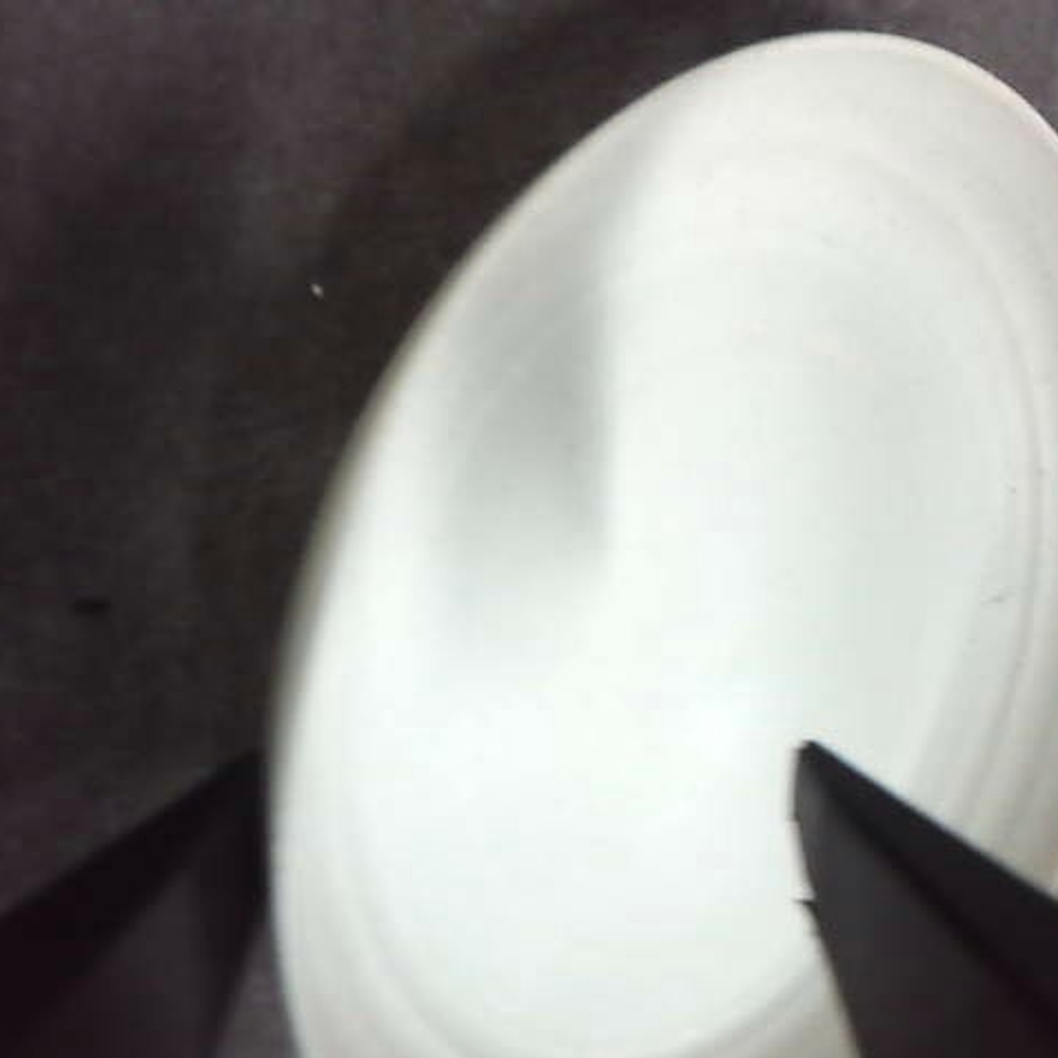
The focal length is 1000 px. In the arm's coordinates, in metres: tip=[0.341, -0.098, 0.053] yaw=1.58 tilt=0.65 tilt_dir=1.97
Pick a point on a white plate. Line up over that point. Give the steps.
White plate: pixel (753, 455)
Going straight down, the gripper lands at: (436, 720)
Gap right in the picture ≈ 0.063 m
Gap up in the picture ≈ 0.036 m
Picture right, in the arm's axes = (cos(yaw), sin(yaw)) = (cos(1.58), sin(1.58)) = (-0.009, 1.000)
Picture up, in the arm's axes = (-sin(yaw), cos(yaw)) = (-1.000, -0.009)
Move = gap right × picture right + gap up × picture up = 0.063 × (-0.009, 1.000) + 0.036 × (-1.000, -0.009) = (-0.037, 0.063) m
Target = tip + move = (0.341, -0.098) + (-0.037, 0.063) = (0.304, -0.035) m
Distance to move = √((-0.037)² + 0.063²) = 0.073 m
Lined up before moving (within 0.02 m)? 0.073 ≥ 0.02, so no
